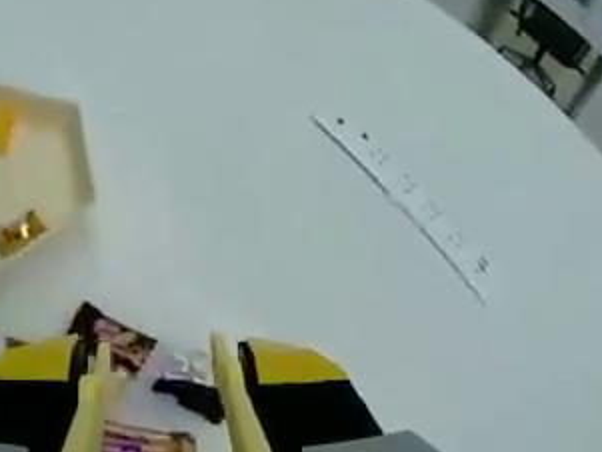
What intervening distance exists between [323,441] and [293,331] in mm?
261

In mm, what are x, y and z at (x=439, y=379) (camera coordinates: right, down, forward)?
(131, 137, 350)

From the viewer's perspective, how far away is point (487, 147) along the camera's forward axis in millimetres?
581

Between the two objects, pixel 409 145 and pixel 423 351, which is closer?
pixel 423 351

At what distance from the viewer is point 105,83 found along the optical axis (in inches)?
16.07

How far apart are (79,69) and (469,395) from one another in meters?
0.53

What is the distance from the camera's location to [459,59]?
0.73 metres

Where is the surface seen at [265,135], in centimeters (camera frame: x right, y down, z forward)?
(-3.7, -9.6, 44.0)

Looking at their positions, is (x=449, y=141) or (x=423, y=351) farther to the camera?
(x=449, y=141)

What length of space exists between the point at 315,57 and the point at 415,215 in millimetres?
269

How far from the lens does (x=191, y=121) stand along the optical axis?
1.368ft

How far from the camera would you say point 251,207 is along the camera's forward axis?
0.38 m

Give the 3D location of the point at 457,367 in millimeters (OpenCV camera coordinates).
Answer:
(152, 132, 363)

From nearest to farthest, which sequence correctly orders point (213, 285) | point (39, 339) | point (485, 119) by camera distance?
point (39, 339)
point (213, 285)
point (485, 119)

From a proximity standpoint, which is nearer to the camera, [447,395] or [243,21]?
[447,395]

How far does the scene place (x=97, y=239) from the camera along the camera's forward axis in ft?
1.02

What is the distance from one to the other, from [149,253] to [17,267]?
4.22 inches

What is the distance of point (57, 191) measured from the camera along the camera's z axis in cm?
31.1

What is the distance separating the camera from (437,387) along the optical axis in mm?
345

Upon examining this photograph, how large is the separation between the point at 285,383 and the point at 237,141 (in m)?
0.36

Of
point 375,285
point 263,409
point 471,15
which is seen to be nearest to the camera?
point 263,409

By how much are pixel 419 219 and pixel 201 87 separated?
0.933 ft

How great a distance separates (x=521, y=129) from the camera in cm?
66.0
